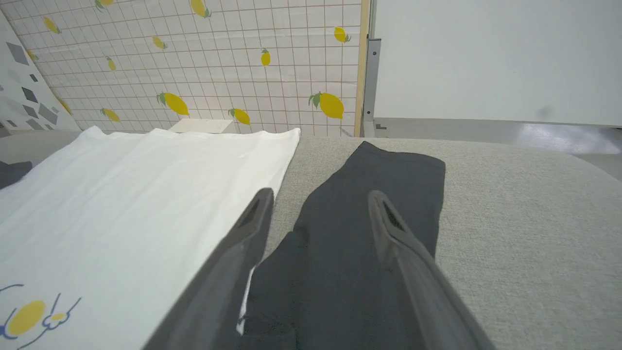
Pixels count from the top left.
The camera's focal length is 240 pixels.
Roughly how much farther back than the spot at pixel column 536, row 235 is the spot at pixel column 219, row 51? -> About 0.570 m.
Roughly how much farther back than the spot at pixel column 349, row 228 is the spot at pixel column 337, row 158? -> About 0.100 m.
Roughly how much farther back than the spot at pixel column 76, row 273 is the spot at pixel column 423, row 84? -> About 0.702 m.
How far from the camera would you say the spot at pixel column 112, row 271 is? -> About 0.180 m.
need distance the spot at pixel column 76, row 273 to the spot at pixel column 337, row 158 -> About 0.266 m.
